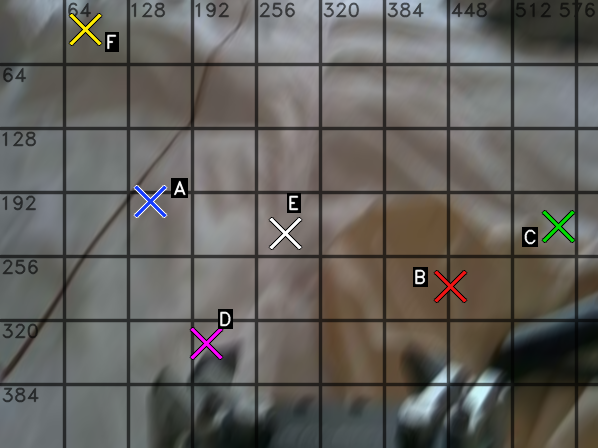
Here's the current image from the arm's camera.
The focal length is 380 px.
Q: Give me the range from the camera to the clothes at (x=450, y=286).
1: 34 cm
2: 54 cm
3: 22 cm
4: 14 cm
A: 1
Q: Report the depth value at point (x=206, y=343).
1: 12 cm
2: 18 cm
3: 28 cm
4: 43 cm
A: 3
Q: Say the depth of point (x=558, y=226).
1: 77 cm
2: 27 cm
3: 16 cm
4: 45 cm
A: 4
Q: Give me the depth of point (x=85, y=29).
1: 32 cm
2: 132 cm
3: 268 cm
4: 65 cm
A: 4
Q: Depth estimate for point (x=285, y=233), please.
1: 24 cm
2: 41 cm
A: 2
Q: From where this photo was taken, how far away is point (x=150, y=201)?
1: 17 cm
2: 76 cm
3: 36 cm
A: 3
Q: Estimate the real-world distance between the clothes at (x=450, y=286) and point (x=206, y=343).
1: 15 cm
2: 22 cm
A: 2
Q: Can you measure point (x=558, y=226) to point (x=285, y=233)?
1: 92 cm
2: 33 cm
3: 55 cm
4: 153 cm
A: 2
